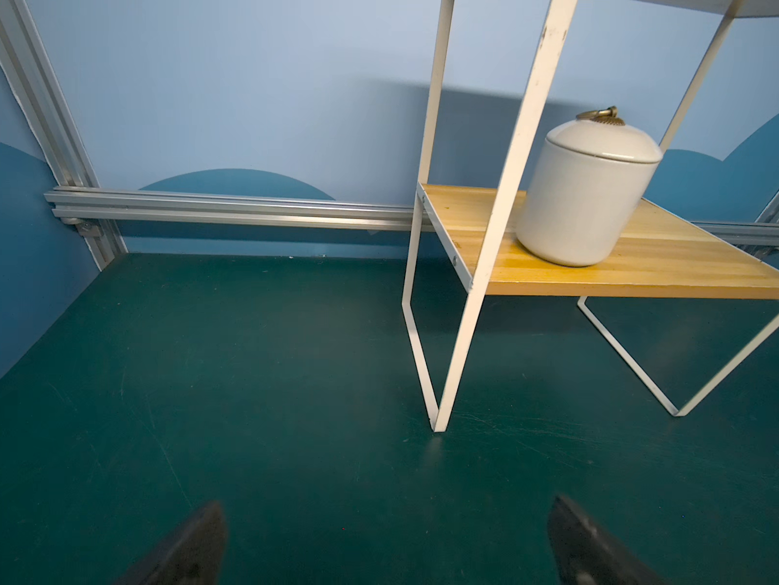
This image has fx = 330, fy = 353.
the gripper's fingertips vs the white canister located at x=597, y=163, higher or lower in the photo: Lower
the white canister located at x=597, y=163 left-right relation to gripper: Right
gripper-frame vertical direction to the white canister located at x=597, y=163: Up
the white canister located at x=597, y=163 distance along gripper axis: 0.162 metres
